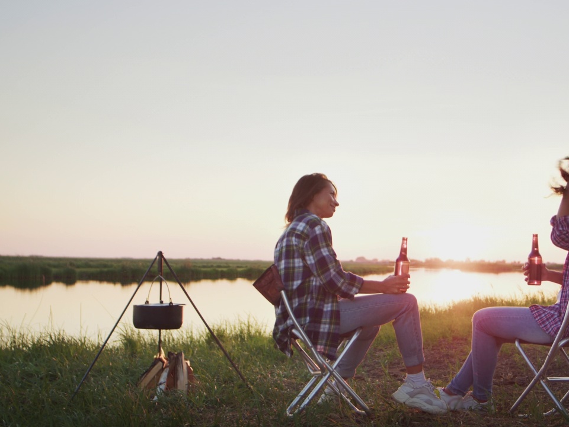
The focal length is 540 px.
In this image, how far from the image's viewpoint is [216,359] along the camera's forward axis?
5.13m

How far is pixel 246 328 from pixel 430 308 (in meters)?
3.29

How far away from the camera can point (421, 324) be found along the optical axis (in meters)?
7.28

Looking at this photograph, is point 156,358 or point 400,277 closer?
point 400,277

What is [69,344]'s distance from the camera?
5.44 meters

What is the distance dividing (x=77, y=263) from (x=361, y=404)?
4148 centimetres

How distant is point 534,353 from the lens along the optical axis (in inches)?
203

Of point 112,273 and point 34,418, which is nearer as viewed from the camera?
point 34,418

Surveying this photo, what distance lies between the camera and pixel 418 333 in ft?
9.79

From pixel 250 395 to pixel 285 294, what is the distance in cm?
108

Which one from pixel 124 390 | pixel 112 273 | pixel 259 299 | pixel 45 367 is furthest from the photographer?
pixel 112 273

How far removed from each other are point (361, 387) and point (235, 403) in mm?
1039

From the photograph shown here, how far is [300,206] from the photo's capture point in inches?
123

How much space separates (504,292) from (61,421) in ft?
31.9

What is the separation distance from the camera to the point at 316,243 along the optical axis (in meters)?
2.91

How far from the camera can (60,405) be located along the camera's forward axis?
137 inches

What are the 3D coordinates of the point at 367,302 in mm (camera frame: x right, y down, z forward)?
(457, 493, 2967)

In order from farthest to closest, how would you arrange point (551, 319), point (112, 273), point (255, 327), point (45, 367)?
point (112, 273) > point (255, 327) > point (45, 367) > point (551, 319)

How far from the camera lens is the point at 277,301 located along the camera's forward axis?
10.1 ft

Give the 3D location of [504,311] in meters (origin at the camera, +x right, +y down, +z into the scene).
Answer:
(1.22, 0.54, 2.94)

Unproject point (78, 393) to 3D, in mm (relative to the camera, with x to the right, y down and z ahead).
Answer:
(-1371, 1201, 3687)

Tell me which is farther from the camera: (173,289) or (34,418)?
(173,289)

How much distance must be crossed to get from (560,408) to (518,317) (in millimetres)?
492
